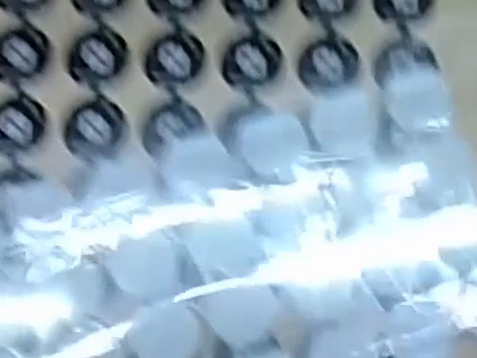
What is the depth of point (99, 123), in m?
0.29
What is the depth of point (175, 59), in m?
0.29
